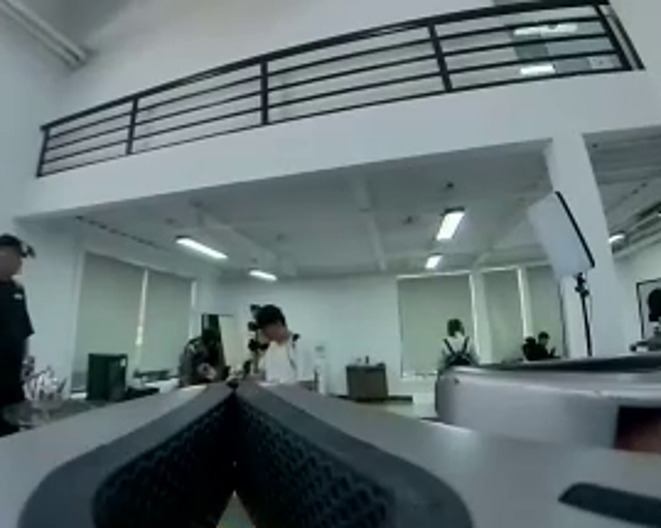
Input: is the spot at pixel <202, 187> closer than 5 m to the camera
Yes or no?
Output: Yes.
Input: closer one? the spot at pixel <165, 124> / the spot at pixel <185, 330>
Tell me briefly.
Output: the spot at pixel <165, 124>
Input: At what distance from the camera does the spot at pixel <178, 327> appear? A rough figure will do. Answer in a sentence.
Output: It's 6.0 m away.
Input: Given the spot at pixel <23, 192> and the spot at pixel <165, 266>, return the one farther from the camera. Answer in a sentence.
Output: The farther one is the spot at pixel <165, 266>.
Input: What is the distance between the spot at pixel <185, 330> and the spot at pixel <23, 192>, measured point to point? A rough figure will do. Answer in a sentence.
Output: It's about 3.9 m.
